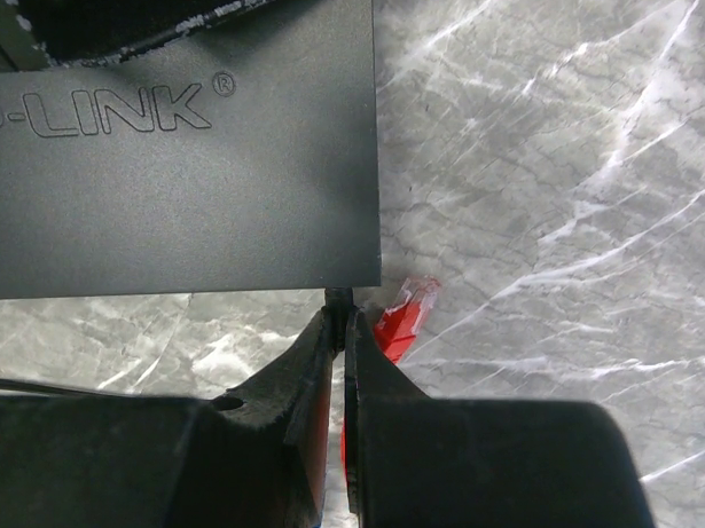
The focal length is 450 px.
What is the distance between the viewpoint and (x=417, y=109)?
0.13 meters

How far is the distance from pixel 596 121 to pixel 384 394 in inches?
4.10

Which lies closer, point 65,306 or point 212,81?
point 212,81

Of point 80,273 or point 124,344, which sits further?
point 124,344

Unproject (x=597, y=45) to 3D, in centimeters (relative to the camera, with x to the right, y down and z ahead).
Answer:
(6.7, -6.0, 12.2)

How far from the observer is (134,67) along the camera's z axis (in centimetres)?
10.8

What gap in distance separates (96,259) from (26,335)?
0.217 feet

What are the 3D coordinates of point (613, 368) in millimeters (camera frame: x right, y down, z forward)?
(94, 38, 160)

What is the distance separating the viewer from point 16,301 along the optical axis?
0.519 ft

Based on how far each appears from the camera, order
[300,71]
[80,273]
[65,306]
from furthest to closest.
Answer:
[65,306], [80,273], [300,71]

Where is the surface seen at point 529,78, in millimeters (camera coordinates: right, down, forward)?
(50, -52, 125)

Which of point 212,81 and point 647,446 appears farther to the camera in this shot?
point 647,446

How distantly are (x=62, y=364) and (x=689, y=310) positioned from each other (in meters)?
0.23

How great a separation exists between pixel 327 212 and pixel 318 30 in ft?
0.14

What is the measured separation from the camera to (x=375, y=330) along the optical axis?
0.500ft

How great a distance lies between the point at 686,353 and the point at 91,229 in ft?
0.65

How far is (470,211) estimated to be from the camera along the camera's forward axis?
14.0 cm

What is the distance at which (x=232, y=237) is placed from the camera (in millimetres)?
122

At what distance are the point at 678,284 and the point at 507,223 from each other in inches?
2.47

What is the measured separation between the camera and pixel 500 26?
12.1cm

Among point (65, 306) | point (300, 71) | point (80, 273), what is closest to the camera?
point (300, 71)

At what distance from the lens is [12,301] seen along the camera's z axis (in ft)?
0.52

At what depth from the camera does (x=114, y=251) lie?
0.12 metres
